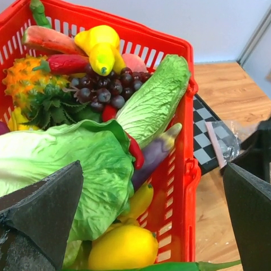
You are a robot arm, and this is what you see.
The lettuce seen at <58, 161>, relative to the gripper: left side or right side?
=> left
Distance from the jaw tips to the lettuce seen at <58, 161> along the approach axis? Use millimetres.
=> 52
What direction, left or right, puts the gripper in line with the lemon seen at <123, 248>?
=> left
